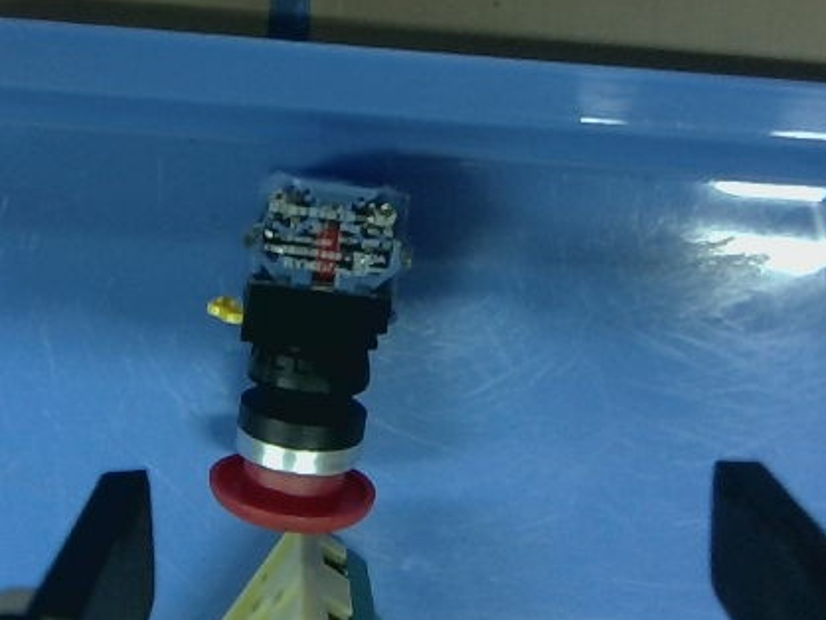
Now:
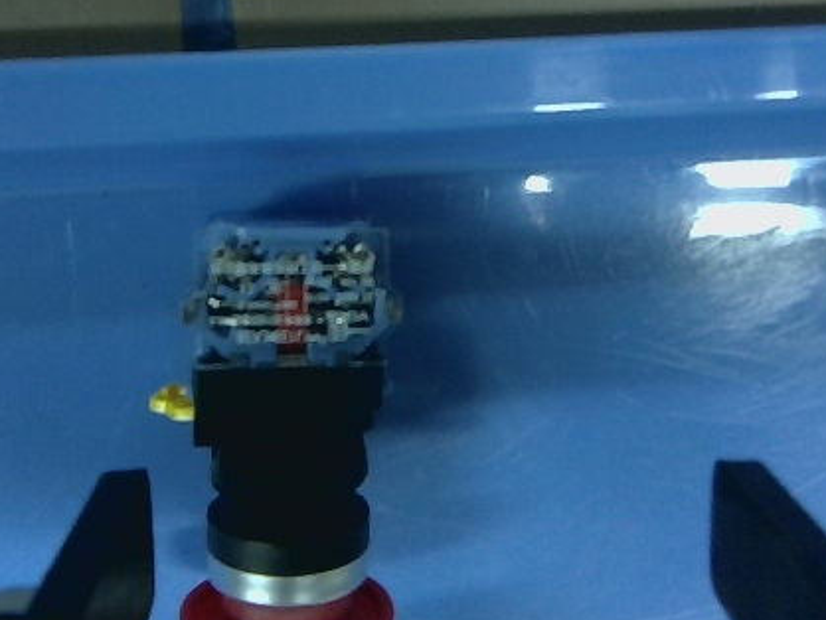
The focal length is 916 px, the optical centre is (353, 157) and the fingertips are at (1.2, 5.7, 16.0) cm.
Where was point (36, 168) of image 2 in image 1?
[142, 113]
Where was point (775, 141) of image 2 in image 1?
[738, 168]
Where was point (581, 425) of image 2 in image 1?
[547, 378]
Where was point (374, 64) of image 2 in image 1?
[416, 67]
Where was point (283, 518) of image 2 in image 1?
[300, 406]
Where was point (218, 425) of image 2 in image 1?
[260, 328]
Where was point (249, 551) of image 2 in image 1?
[270, 427]
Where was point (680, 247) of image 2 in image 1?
[647, 245]
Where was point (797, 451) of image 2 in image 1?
[723, 425]
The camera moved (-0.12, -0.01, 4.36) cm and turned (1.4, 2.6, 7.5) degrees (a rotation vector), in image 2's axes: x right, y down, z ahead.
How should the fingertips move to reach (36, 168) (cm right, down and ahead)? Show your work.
Same point in image 1: (142, 113)
Lens distortion: small
With the camera's turn undone = (142, 113) rotated by (-1.4, -2.6, -7.5) degrees = (95, 166)
Parallax in x = 95 - 36 = 59 px
Pixels from centre = 95 - 353 = -258 px
Depth = (focal length · move right - pixels from centre · move ahead) / parallax = (916 · (-0.12) - (-258) · 4.36) / 59 = (-109.92 - (-1124.88)) / 59 = 1014.96 / 59 = 17.2 cm
Right of the camera = (x - centre x) · depth / focal length = (36 - 353) · 17.2 / 916 = -6.0 cm
Down from the camera = (y - centre y) · depth / focal length = (168 - 157) · 17.2 / 916 = 0.2 cm
From the fingertips = (right, down, depth) - fingertips = (-6.0, 0.2, 17.2) - (1.2, 5.7, 16.0) = (-7.2, -5.5, 1.2) cm
Between the fingers? no
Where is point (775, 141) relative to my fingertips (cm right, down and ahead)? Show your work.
Same point in image 1: (738, 168)
Lens distortion: small
With the camera's turn undone = (738, 168) rotated by (-1.4, -2.6, -7.5) degrees = (690, 143)
Parallax in x = 690 - 775 = -85 px
Pixels from centre = 690 - 353 = 337 px
Depth = (focal length · move right - pixels from centre · move ahead) / parallax = (916 · (-0.12) - 337 · 4.36) / (-85) = (-109.92 - 1469.32) / (-85) = -1579.24 / (-85) = 18.6 cm
Right of the camera = (x - centre x) · depth / focal length = (775 - 353) · 18.6 / 916 = 8.6 cm
Down from the camera = (y - centre y) · depth / focal length = (141 - 157) · 18.6 / 916 = -0.3 cm
From the fingertips = (right, down, depth) - fingertips = (8.6, -0.3, 18.6) - (1.2, 5.7, 16.0) = (7.4, -6.0, 2.6) cm
Between the fingers? no
